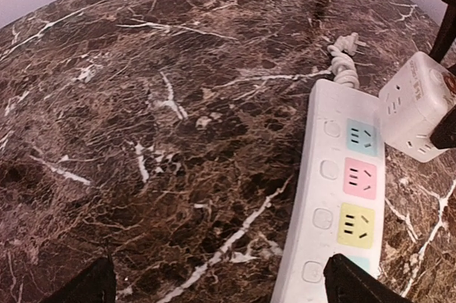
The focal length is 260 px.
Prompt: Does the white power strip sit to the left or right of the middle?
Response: right

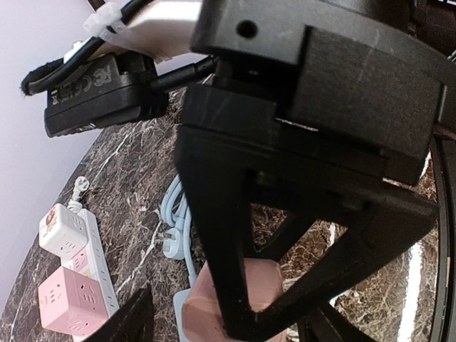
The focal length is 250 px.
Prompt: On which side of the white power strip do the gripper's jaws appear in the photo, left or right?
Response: right

